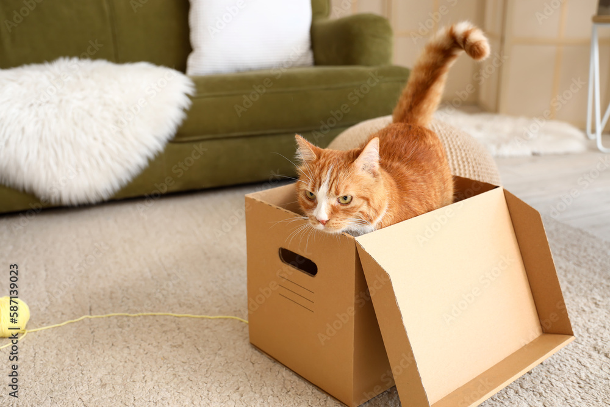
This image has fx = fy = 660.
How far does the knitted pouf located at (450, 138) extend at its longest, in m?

Best guess, 0.41 meters.

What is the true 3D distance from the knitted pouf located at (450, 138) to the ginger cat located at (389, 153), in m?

About 0.41 meters, straight-line.

